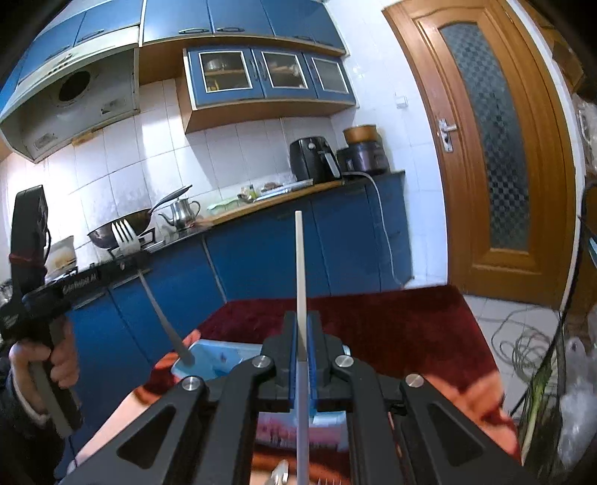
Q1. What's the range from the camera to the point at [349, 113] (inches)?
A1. roughly 55 inches

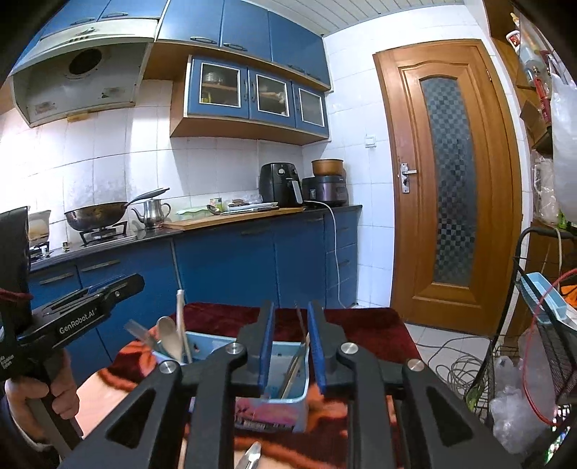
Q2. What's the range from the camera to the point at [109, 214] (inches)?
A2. roughly 26 inches

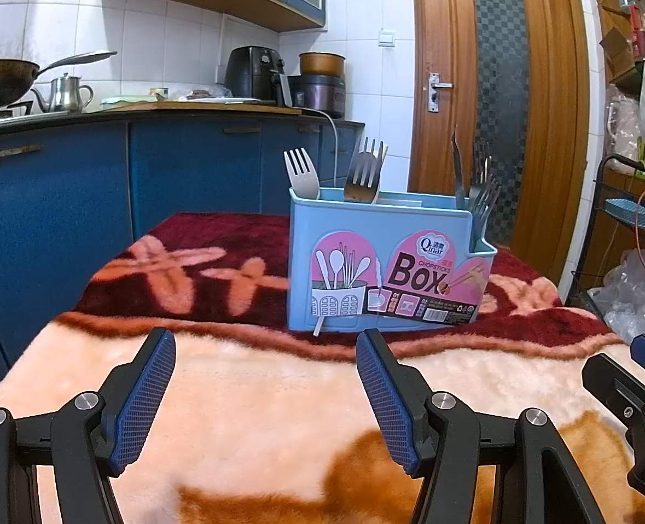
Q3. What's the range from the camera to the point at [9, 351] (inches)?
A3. roughly 17 inches

